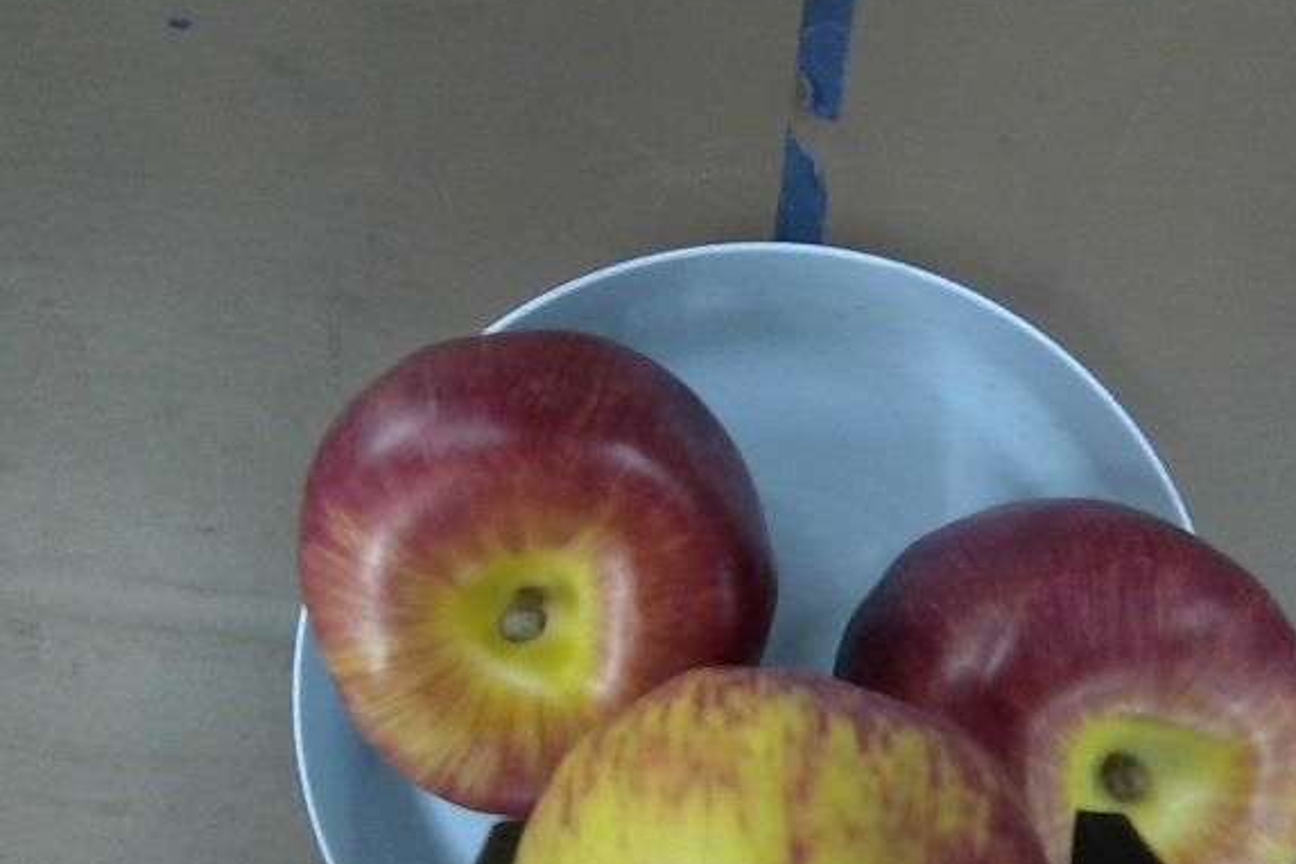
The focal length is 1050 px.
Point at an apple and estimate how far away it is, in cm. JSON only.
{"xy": [534, 539], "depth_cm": 14.8}
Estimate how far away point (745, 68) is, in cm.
20.8
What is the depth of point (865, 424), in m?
0.212
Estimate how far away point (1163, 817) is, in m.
0.157
